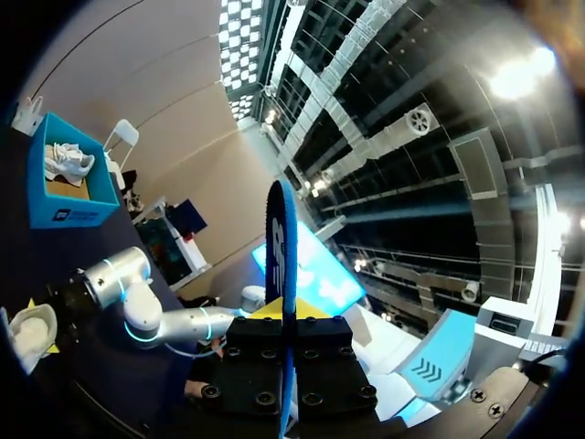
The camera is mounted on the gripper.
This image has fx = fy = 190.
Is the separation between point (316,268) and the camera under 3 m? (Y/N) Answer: Y
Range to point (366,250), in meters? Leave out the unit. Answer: 6.45
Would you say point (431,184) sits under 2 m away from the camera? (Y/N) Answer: N
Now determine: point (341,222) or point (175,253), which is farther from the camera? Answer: point (341,222)
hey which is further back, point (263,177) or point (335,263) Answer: point (263,177)
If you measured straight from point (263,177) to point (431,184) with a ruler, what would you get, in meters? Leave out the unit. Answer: 3.50
